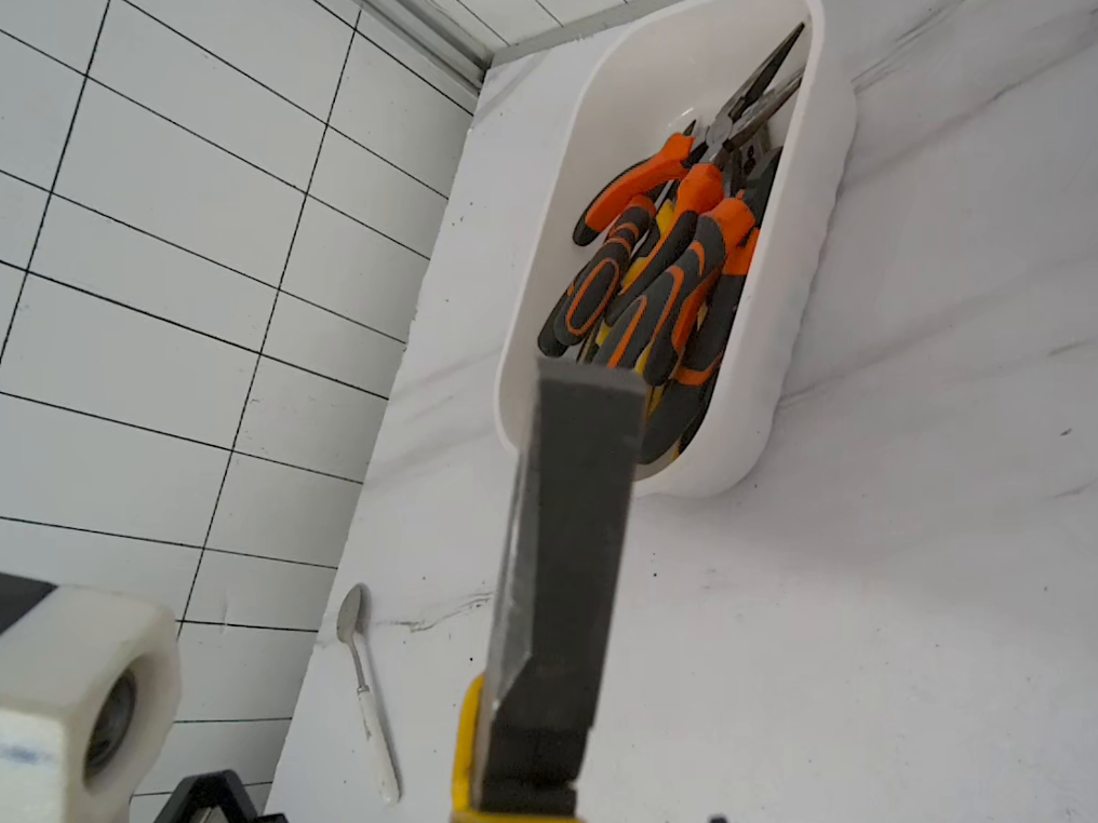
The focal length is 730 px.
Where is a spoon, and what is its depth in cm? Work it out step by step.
Position in the image: (365, 698)
Opposite edges: (349, 588), (381, 794)
Size in pixels = √((381 − 349)² + (794 − 588)²) = 208 px
Actual size ≈ 15.7 cm
Distance from the camera = focal length × actual size / size in pixels = 730 × 15.7 / 208 = 55.1 cm
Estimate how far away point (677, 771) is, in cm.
35.9
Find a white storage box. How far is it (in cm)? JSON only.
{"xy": [808, 260], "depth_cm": 35.4}
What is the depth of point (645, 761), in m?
0.373
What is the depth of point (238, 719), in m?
0.670
